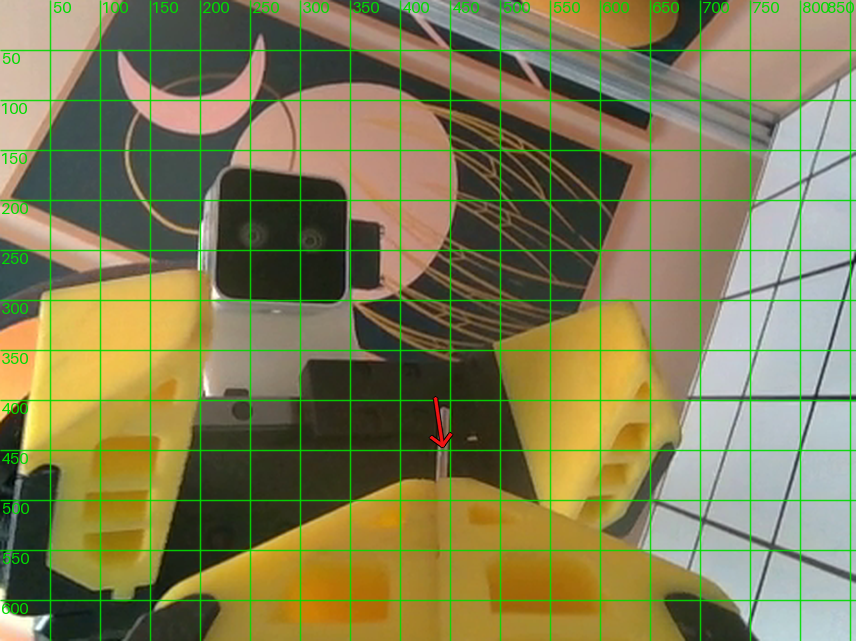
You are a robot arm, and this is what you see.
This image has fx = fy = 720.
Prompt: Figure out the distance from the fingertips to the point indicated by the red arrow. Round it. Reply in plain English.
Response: The straight-line distance between the gripper tips and the point indicated by the red arrow is 4 inches.

